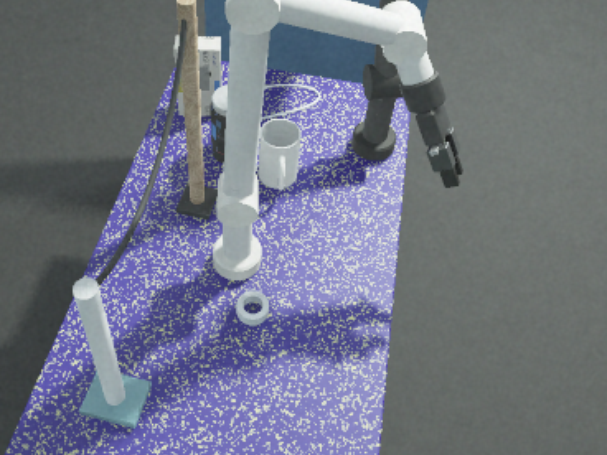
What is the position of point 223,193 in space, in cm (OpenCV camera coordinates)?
(-11.9, -5.3, 108.0)

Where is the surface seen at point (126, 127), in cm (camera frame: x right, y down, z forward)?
(-55.3, -31.4, 223.5)

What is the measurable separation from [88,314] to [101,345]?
8.0 centimetres

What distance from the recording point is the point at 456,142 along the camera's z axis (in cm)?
108.1

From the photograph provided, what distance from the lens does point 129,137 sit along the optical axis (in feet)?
7.26

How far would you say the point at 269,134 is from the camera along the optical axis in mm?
1316

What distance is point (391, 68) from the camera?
1237 mm

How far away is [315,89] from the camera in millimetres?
1498

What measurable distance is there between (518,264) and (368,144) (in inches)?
33.66

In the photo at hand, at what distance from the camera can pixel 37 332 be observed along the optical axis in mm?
1824

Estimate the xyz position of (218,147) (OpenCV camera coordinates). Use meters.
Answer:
(-0.157, -0.150, 1.330)

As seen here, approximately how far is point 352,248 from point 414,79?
37.6cm

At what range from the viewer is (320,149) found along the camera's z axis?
4.619ft

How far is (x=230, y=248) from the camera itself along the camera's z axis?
117.8 cm

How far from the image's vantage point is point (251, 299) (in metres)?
1.20
